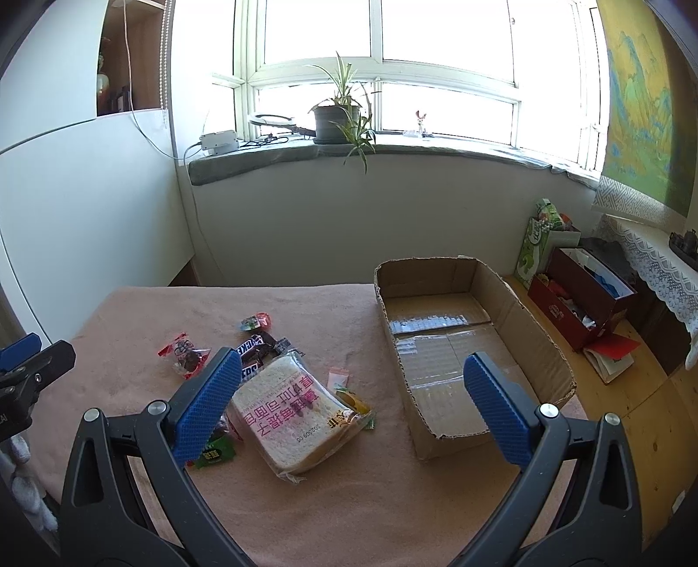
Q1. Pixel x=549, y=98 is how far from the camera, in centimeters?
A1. It's roughly 110.4 cm from the lens.

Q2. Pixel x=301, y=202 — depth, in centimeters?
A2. I'd say 75.2 cm.

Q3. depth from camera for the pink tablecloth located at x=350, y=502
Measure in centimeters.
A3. 16.4 cm from the camera.

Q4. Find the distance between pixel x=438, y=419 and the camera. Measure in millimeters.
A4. 227 mm.

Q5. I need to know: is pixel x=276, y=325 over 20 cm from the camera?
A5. Yes

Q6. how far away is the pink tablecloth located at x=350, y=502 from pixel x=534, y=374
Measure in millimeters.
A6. I'd say 238 mm.

